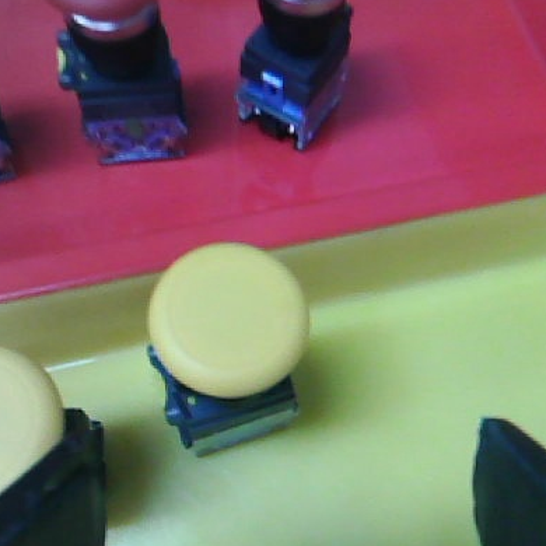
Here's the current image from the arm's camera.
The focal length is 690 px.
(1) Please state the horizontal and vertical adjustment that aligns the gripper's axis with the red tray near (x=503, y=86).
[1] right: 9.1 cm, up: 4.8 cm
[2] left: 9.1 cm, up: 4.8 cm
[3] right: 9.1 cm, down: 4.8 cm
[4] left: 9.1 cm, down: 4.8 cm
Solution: 1
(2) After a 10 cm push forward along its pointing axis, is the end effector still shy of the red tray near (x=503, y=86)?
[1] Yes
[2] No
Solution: 1
